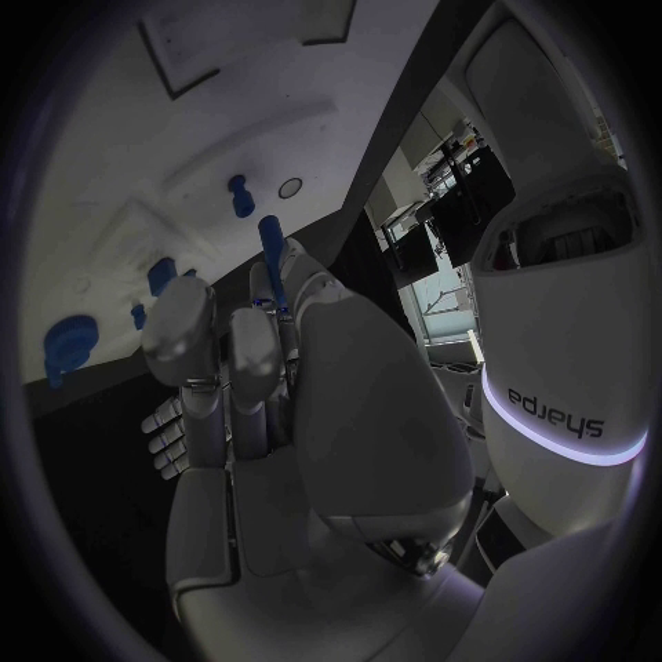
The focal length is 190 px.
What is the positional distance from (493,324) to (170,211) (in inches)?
10.99

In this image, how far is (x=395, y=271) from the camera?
5.059 feet

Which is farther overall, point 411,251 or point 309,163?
point 411,251

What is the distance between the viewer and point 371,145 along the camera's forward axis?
14.7cm

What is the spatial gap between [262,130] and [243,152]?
0.051 feet

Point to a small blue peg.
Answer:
(272, 254)

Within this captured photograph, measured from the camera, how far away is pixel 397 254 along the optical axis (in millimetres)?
1418

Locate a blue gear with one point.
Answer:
(66, 346)

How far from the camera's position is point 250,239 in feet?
0.604

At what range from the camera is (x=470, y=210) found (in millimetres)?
663

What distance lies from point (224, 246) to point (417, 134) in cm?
107.4

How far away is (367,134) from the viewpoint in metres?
0.126

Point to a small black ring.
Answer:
(290,186)

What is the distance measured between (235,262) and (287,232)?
0.075 m

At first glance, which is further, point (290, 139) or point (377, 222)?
point (377, 222)

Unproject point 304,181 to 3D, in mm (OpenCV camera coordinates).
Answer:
(-19, -107, 145)

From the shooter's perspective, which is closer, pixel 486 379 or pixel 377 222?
pixel 486 379

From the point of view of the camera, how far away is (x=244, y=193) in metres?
0.097

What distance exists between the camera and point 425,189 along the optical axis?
4.066 ft

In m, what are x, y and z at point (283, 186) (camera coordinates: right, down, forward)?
(-0.035, -0.095, 0.134)
